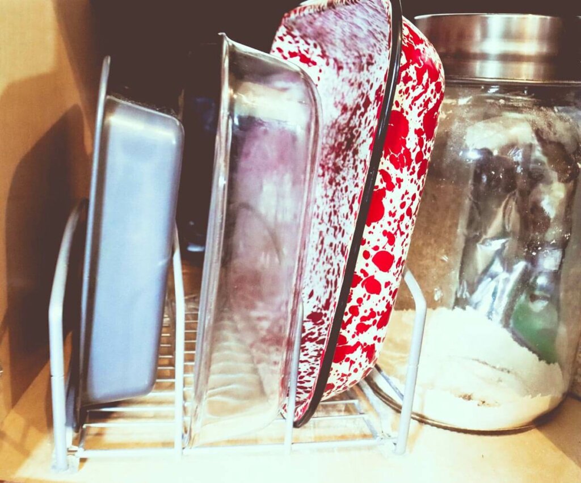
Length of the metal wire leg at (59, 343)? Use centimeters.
approximately 17.0 centimeters
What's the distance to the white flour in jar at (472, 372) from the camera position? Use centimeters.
approximately 63.6 centimeters
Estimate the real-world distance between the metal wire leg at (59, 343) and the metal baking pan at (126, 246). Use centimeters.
approximately 7.6 centimeters
